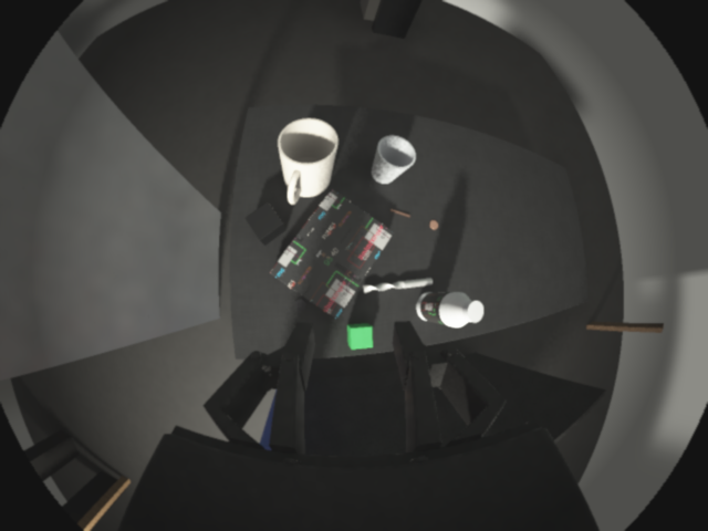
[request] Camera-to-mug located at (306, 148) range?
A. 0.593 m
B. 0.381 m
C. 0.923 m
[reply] B. 0.381 m
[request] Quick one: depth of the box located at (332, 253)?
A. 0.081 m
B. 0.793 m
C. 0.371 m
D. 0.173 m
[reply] C. 0.371 m
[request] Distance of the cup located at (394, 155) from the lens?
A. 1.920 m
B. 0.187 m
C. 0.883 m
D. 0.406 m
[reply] D. 0.406 m
